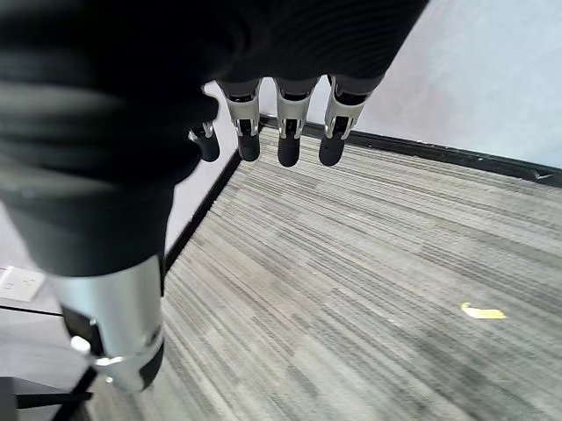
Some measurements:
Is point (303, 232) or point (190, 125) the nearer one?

Point (190, 125)

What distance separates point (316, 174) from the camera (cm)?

Around 85.8 centimeters

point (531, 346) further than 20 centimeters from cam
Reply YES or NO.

YES

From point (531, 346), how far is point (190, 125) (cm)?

Around 64.7 centimeters

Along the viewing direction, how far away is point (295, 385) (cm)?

Around 63.7 centimeters

